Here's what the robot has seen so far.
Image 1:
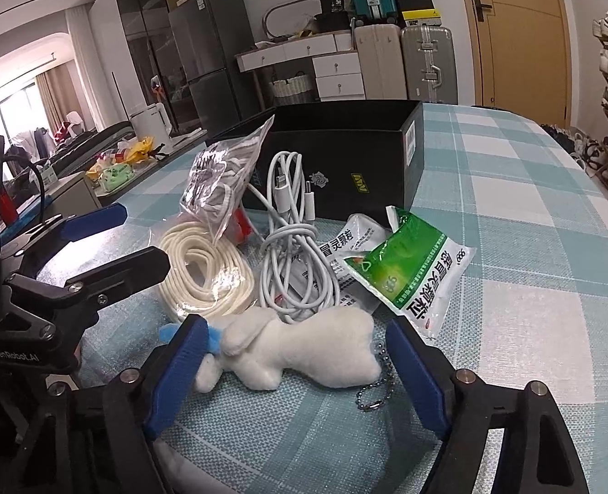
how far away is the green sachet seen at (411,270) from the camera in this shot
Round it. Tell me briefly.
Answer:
About 14 cm.
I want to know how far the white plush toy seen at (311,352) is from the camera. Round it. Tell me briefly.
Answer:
The depth is 11 cm.
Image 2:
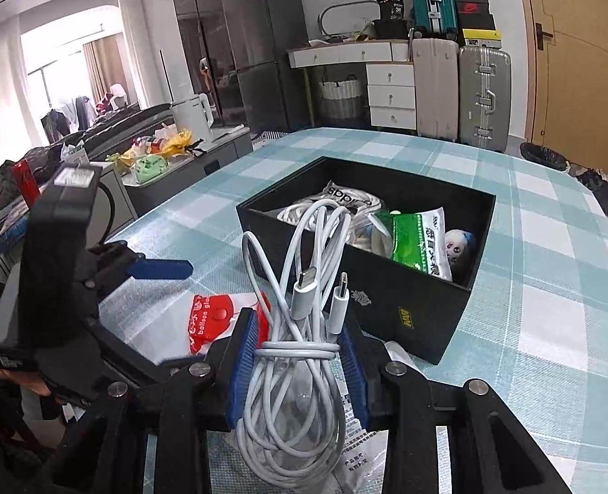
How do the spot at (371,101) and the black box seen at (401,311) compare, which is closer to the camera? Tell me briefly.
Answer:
The black box seen at (401,311) sits closer.
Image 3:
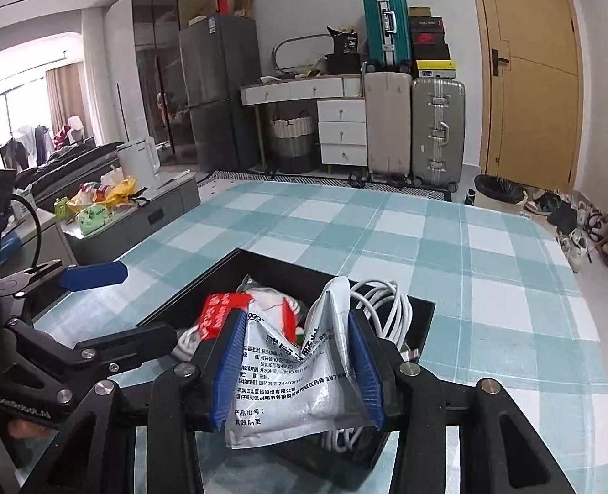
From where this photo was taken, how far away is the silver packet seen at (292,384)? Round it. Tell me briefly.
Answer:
Close to 11 cm.
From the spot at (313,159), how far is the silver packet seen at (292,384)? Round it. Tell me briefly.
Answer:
About 215 cm apart.
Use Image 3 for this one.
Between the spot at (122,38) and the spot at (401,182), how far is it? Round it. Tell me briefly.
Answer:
They're about 336 cm apart.
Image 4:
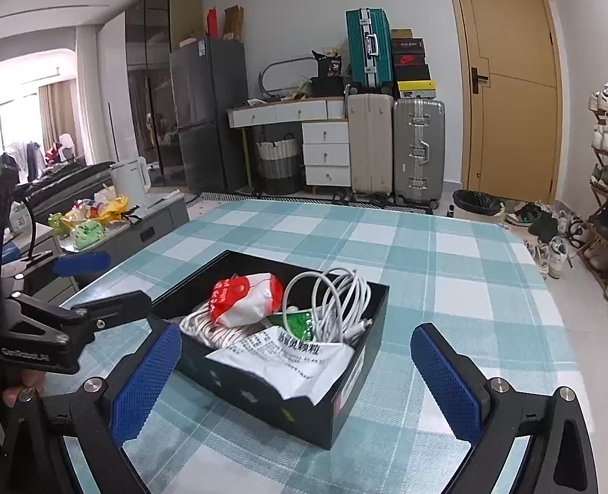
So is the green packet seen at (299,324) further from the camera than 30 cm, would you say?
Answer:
nope
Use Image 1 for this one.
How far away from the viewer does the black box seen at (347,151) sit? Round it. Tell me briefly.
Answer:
18 cm.
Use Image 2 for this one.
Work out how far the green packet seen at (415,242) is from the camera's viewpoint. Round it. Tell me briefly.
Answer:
Somewhere near 20 cm.
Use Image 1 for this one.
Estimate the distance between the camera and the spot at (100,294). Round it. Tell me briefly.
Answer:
About 10 cm.
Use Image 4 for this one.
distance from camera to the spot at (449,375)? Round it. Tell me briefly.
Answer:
7 cm from the camera.
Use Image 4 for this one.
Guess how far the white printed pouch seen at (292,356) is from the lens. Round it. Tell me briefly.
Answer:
Maybe 17 cm.
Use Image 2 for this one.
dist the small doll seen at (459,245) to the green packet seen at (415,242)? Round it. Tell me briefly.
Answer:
Around 5 cm, point to point.
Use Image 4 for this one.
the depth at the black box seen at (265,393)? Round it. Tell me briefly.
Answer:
16 cm, roughly.
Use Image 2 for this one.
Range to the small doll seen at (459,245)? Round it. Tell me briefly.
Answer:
21 cm or so.
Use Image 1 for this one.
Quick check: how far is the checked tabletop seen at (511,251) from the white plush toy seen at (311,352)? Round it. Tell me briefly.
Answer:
roughly 15 cm
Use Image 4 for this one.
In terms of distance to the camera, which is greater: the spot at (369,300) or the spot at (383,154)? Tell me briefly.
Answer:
the spot at (383,154)
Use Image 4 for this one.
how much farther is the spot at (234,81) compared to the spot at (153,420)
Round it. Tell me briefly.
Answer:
Just about 197 cm.
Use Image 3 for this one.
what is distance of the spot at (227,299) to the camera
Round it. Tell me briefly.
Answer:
The depth is 18 cm.
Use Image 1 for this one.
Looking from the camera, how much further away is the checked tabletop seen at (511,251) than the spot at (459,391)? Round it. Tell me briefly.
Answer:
9 cm farther.
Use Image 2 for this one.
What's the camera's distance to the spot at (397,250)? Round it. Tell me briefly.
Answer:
Roughly 19 cm.
